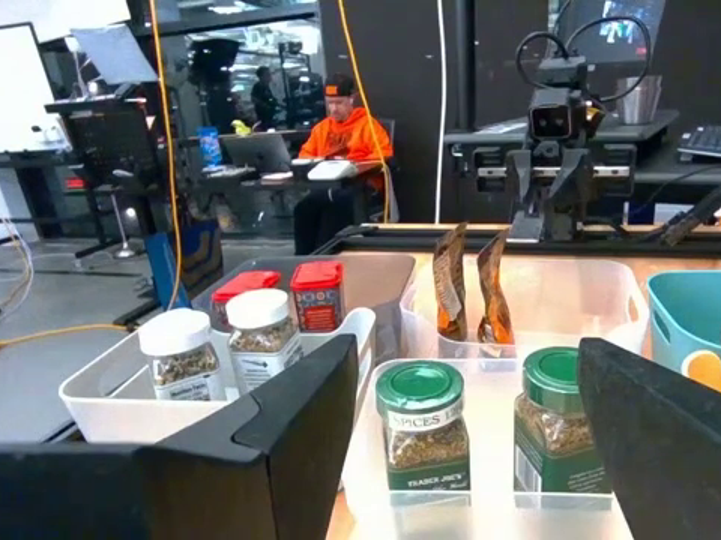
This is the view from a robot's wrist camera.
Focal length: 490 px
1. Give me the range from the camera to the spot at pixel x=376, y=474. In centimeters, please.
25 centimeters
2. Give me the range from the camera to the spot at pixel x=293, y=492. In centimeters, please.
7 centimeters
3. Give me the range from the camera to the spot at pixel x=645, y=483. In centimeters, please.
7 centimeters
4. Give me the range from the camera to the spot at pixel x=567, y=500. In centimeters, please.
24 centimeters
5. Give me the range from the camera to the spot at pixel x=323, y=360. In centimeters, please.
9 centimeters
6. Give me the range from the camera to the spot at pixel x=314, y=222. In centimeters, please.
270 centimeters
